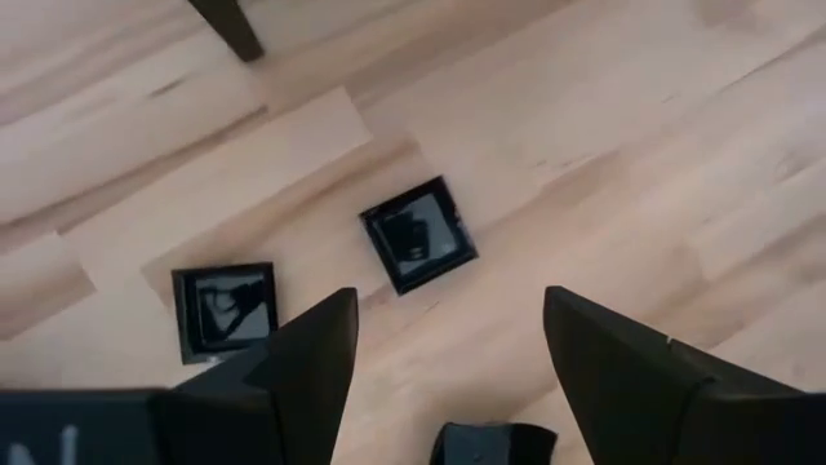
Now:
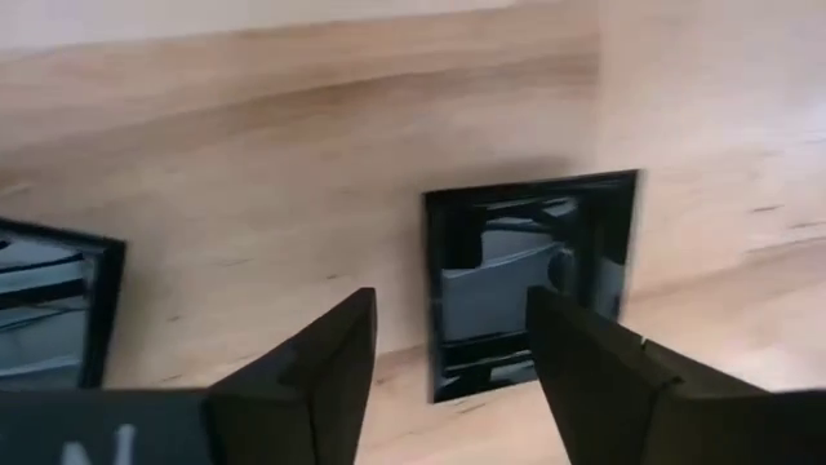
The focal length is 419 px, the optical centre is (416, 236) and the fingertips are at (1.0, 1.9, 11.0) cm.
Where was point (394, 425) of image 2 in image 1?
[390, 329]
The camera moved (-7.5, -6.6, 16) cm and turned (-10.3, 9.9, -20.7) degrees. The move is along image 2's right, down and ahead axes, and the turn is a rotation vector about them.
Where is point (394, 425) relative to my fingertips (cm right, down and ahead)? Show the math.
Match in image 1: (390, 329)
Lens distortion: small
With the camera's turn undone = (390, 329) rotated by (10.3, -9.9, 20.7) degrees = (300, 227)
Disparity in y = 227 - 425 = -198 px
Pixels from centre = 227 - 236 = -9 px
Depth = (focal length · move down - pixels from centre · move ahead) / disparity = (419 · (-6.6) - (-9) · 16) / (-198) = (-2765.4 - (-144)) / (-198) = -2621.4 / (-198) = 13.2 cm
Right of the camera = (x - centre x) · depth / focal length = (394 - 416) · 13.2 / 419 = -0.7 cm
Down from the camera = (y - centre y) · depth / focal length = (425 - 236) · 13.2 / 419 = 6.0 cm
Offset = (right, down, depth) - fingertips = (-0.7, 6.0, 13.2) - (1.0, 1.9, 11.0) = (-1.7, 4.1, 2.2) cm
Between the fingers? no
